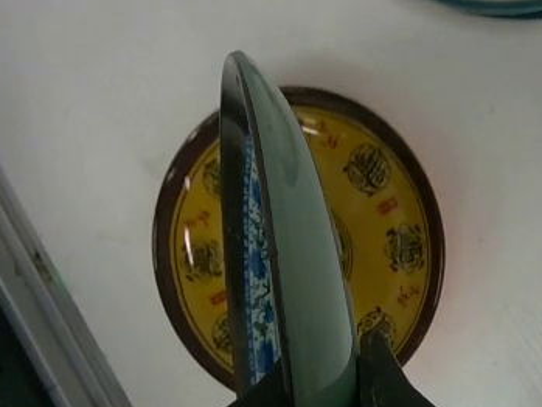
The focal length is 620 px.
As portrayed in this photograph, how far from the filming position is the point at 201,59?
339 millimetres

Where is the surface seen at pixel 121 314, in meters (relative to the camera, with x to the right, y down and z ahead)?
(-0.084, 0.064, 0.362)

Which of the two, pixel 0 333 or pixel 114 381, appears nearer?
pixel 114 381

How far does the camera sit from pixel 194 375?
0.340 m

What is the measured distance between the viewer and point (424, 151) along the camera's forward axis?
28.5 cm

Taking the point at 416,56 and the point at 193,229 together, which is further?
the point at 193,229

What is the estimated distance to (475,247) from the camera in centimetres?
27.4

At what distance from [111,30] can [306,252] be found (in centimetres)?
28.9

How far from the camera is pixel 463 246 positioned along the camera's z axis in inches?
10.89

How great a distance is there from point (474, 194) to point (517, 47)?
0.223ft

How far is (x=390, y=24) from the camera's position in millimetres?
293

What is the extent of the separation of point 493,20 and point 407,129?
6.1 cm

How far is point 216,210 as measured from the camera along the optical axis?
322 millimetres

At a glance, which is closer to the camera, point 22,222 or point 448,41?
point 448,41

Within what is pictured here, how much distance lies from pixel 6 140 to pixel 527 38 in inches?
11.92

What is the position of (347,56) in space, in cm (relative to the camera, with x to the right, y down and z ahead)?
(3.7, -7.1, 30.3)

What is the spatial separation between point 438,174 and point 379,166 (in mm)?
30

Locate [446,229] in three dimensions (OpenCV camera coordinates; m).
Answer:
(0.082, 0.012, 0.281)

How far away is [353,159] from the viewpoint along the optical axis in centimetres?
28.4

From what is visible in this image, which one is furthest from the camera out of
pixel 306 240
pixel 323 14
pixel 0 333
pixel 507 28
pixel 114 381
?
pixel 0 333

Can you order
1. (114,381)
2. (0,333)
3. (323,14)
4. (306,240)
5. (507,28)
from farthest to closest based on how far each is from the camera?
(0,333) > (114,381) > (323,14) > (507,28) > (306,240)

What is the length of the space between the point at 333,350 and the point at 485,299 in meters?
0.186

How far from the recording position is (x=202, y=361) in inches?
12.35
